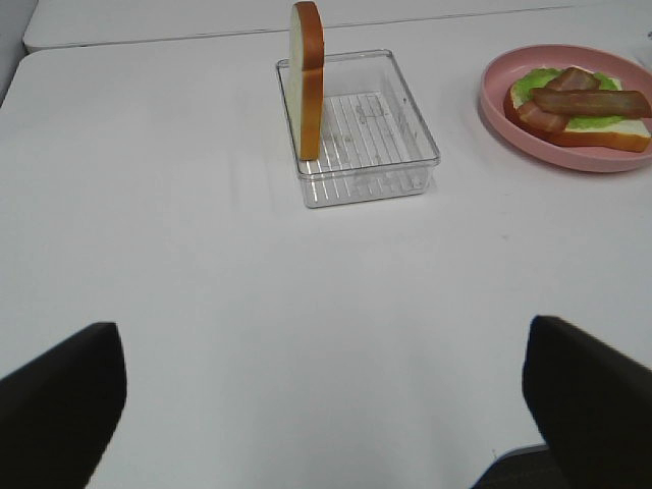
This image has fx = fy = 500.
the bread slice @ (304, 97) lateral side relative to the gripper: Left
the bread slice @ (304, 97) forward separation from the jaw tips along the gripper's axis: 0.379 m
